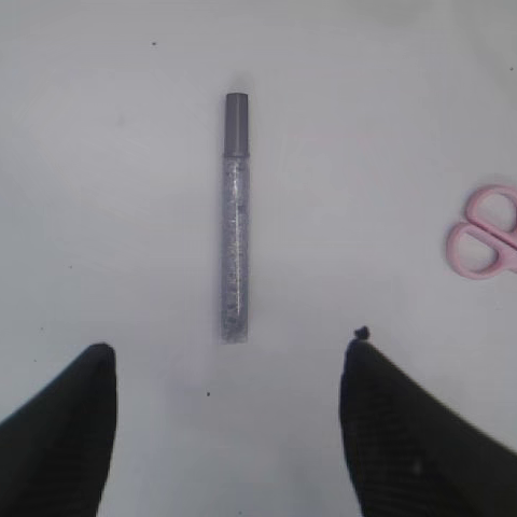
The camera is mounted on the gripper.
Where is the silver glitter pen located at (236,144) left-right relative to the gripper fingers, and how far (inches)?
0.2 inches right

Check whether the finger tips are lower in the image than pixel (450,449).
no

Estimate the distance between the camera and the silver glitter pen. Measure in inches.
approx. 10.5 inches

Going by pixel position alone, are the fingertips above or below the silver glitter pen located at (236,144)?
below

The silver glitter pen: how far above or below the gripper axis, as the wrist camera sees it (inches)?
1.0 inches up

